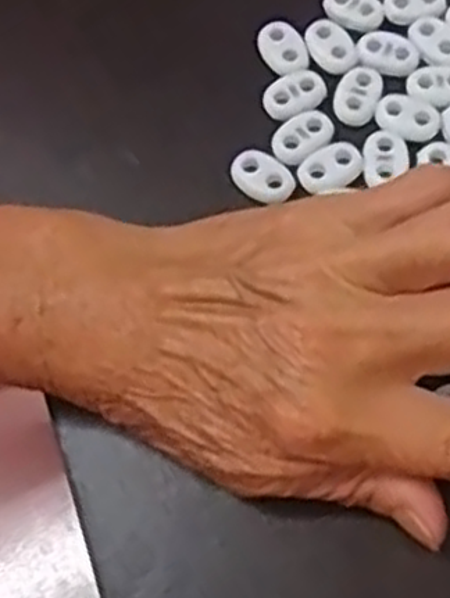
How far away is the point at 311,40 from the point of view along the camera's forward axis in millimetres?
328

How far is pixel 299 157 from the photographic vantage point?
1.028ft

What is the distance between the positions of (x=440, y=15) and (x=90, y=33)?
29.2 centimetres

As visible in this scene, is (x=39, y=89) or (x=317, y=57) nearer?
(x=317, y=57)

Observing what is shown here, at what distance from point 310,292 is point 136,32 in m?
0.385

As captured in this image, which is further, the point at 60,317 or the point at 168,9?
the point at 168,9

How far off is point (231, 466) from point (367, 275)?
0.204 feet

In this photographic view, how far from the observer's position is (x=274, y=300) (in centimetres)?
24.5

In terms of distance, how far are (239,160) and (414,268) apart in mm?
96

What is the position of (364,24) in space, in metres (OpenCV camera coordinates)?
(0.050, -0.099, 0.331)

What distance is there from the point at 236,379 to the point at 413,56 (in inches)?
5.69

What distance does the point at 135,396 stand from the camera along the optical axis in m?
0.260

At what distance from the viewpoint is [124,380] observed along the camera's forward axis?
0.851ft

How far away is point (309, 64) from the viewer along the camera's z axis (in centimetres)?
32.6

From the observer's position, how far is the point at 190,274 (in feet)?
0.856

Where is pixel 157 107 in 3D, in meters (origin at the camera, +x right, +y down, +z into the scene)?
(-0.046, -0.134, 0.652)

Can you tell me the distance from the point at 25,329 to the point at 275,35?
142mm

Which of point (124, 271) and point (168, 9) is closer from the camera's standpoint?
point (124, 271)

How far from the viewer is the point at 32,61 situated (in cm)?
56.5

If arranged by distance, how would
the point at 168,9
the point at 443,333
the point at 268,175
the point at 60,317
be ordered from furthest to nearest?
the point at 168,9 → the point at 268,175 → the point at 60,317 → the point at 443,333

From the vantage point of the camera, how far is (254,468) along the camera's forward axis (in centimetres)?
25.2

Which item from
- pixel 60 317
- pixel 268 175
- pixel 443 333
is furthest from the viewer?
pixel 268 175

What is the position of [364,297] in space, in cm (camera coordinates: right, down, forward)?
(3.6, 0.0, 24.0)
